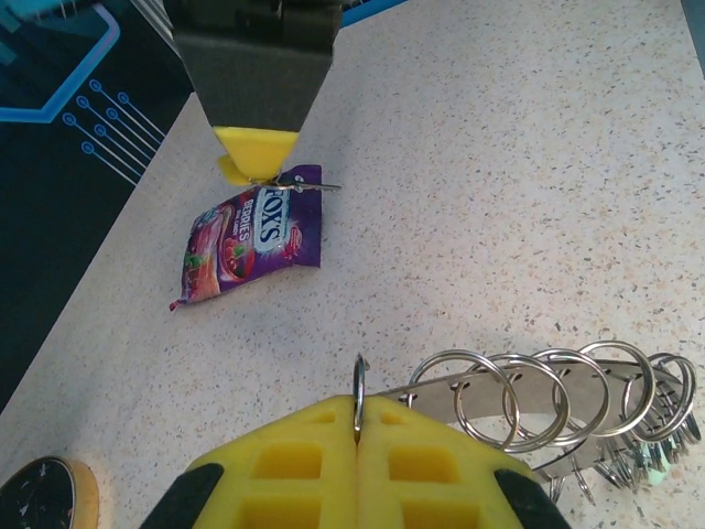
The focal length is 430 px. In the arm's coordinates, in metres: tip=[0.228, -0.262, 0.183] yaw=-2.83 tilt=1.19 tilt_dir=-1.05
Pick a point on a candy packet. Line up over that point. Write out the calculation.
Candy packet: pixel (266, 230)
Going straight down, the gripper lands at: (520, 522)
Error right in the image ≈ -0.168 m
Error up in the image ≈ 0.236 m
Image right, in the arm's axes = (cos(yaw), sin(yaw)) = (cos(-2.83), sin(-2.83)) = (-0.952, -0.307)
Image up, in the arm's axes = (-sin(yaw), cos(yaw)) = (0.307, -0.952)
Move = error right × image right + error up × image up = -0.168 × (-0.952, -0.307) + 0.236 × (0.307, -0.952) = (0.232, -0.173) m
Target = tip + move = (0.228, -0.262) + (0.232, -0.173) = (0.460, -0.435) m
Length of the move = √(0.232² + (-0.173)²) = 0.289 m
Lined up before the move (within 0.02 m)? 0.289 ≥ 0.02, so no
